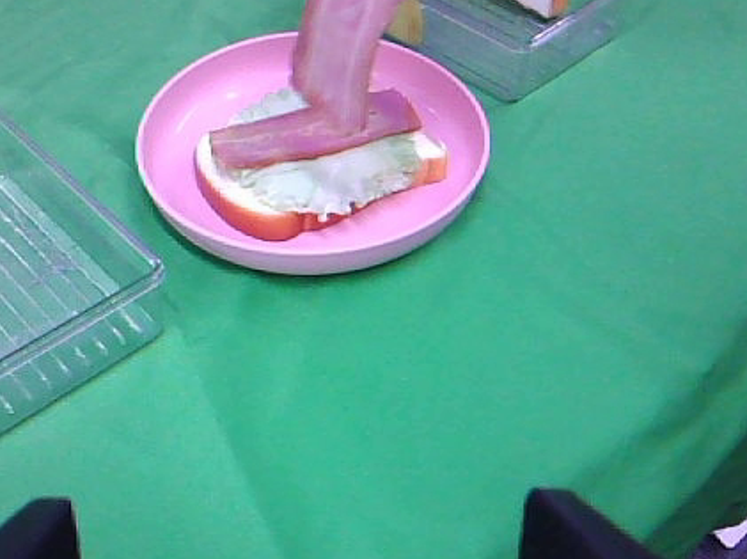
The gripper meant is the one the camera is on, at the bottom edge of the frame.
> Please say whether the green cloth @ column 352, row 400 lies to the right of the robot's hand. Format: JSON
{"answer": true}
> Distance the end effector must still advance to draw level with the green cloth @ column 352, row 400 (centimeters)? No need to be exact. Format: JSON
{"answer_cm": 29}
